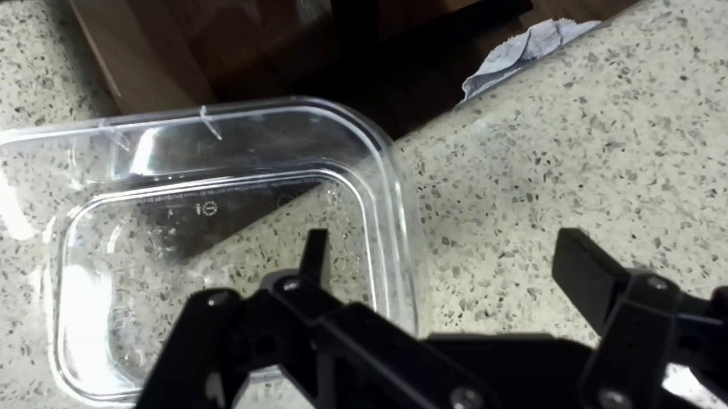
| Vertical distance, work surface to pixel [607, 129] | 0.0 centimeters |
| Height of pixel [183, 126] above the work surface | 5.3 centimeters |
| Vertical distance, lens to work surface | 21.2 centimeters |
